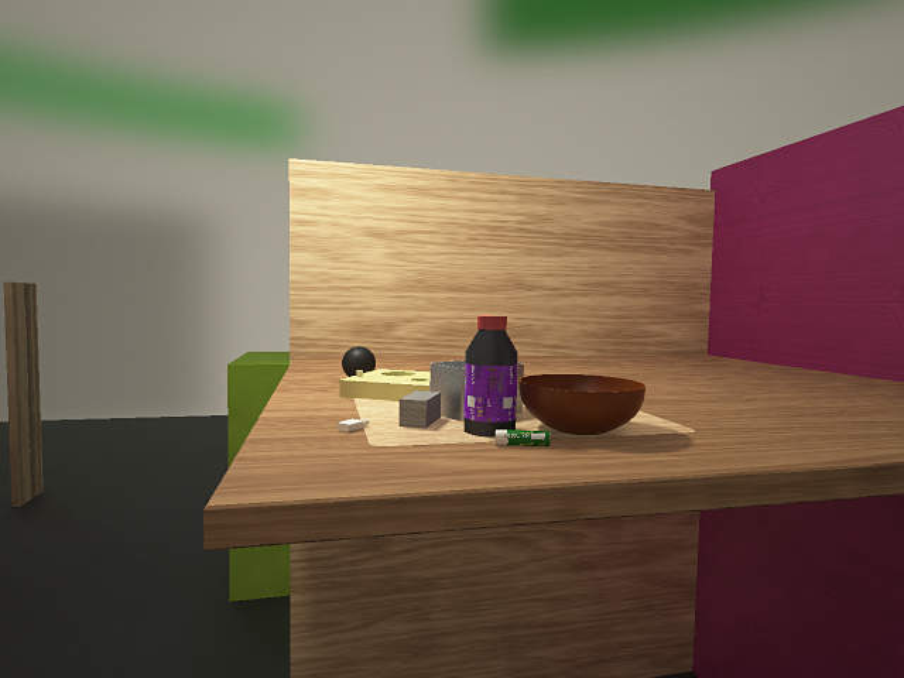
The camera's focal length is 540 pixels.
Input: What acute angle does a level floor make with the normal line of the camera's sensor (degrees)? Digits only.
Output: 4
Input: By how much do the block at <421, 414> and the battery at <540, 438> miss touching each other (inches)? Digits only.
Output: 3.4
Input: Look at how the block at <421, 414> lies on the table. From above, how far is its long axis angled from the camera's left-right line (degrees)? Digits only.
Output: 76
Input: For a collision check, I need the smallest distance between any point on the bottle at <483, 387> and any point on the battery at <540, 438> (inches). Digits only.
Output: 0.9
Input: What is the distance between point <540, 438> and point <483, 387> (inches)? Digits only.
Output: 2.9
